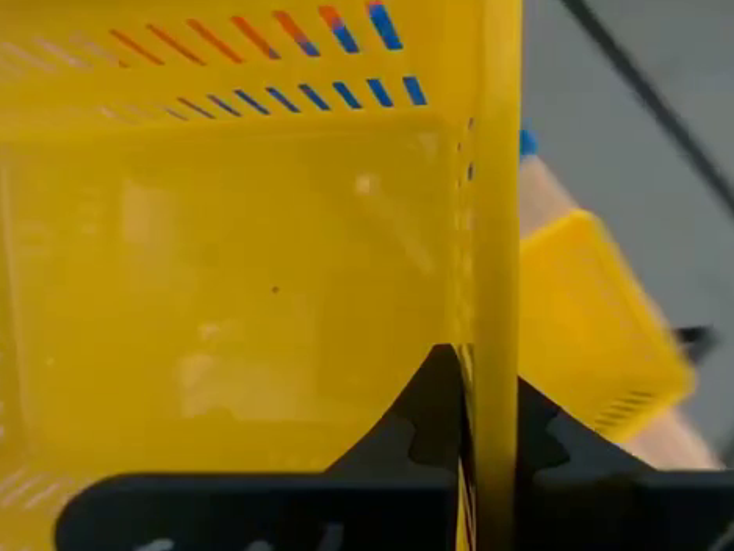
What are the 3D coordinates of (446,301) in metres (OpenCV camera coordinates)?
(0.027, 0.009, 0.170)

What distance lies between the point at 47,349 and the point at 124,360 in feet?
0.116

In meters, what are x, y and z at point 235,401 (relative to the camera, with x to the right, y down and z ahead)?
(-0.047, 0.046, 0.190)

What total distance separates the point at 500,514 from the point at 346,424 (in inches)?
4.76

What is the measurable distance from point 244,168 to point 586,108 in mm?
1486

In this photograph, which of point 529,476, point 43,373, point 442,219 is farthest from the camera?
point 43,373

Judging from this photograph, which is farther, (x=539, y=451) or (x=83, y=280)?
(x=83, y=280)

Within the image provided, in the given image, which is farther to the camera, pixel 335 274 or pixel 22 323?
pixel 22 323

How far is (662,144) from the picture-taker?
144.1 centimetres

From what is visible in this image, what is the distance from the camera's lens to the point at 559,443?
0.062 m

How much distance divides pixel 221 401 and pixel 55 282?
0.082m

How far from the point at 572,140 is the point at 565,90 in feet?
0.503

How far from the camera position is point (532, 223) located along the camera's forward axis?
336mm

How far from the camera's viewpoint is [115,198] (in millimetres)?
198

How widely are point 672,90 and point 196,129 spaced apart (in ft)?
5.607

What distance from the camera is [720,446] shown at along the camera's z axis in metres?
1.307

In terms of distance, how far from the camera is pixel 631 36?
1.489 m

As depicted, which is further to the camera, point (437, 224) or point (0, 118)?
point (0, 118)

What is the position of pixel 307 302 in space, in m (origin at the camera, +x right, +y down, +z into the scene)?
(-0.020, 0.010, 0.181)

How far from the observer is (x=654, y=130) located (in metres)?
1.446

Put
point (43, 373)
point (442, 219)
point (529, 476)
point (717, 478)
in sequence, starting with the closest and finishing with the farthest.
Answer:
point (717, 478) → point (529, 476) → point (442, 219) → point (43, 373)

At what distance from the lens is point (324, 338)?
180 millimetres

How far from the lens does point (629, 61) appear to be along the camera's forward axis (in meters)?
1.473
